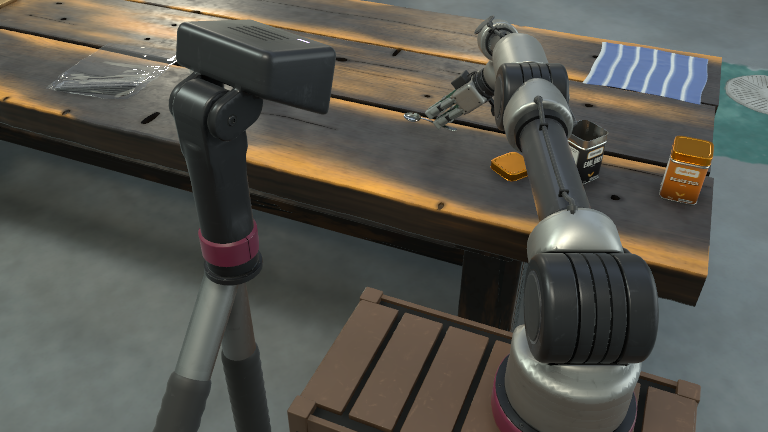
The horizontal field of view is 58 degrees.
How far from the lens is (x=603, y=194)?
1461 mm

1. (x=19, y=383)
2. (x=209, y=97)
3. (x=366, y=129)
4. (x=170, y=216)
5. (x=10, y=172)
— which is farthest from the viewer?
(x=10, y=172)

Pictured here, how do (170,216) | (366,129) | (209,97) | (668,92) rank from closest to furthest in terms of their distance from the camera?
(209,97)
(366,129)
(668,92)
(170,216)

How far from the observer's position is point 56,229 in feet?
8.423

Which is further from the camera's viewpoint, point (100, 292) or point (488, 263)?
point (100, 292)

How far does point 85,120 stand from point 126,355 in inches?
30.14

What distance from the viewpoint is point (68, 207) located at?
8.781 feet

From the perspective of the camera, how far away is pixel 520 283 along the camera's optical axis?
1801 mm

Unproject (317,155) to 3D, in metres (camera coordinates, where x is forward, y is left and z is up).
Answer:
(1.576, 0.152, 0.139)

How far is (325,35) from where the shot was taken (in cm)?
213.0

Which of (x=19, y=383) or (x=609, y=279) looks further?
(x=19, y=383)

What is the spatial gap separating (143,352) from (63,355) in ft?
0.784

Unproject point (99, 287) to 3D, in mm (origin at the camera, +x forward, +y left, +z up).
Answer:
(2321, 961, -241)

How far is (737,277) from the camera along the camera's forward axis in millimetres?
2382

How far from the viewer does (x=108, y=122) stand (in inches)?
66.49

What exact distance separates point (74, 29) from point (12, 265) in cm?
86.6

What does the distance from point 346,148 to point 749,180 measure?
6.689ft

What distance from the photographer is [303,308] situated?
224.8cm

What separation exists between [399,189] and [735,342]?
4.384 feet

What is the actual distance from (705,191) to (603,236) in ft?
2.657

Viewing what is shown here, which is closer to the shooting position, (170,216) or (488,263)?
(488,263)

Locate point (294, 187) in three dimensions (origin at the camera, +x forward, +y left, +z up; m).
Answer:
(1.546, 0.201, 0.064)

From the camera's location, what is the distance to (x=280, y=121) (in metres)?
1.698
